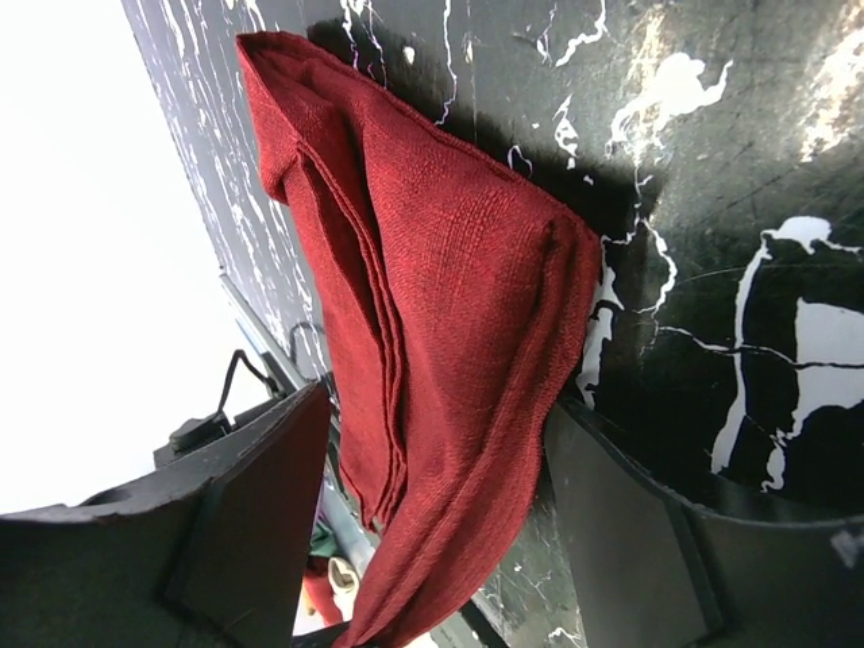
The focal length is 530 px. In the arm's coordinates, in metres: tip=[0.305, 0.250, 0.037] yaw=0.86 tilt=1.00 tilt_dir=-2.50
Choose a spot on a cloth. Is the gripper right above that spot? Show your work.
Cloth: pixel (454, 270)
Spot straight below the gripper: (431, 398)
Offset right in the image ≈ 0.005 m
Offset up in the image ≈ 0.044 m
Image right, in the arm's axes = (cos(yaw), sin(yaw)) = (cos(0.86), sin(0.86)) = (0.652, 0.758)
Image up, in the arm's axes = (-sin(yaw), cos(yaw)) = (-0.758, 0.652)
Move = offset right * image right + offset up * image up = 0.005 * (0.652, 0.758) + 0.044 * (-0.758, 0.652) = (-0.030, 0.032) m
New position = tip + move = (0.305, 0.250) + (-0.030, 0.032) = (0.275, 0.282) m
Length of the move = sqrt((-0.030)^2 + 0.032^2) = 0.044 m
Lined up (within 0.02 m)? 0.044 >= 0.02, so no
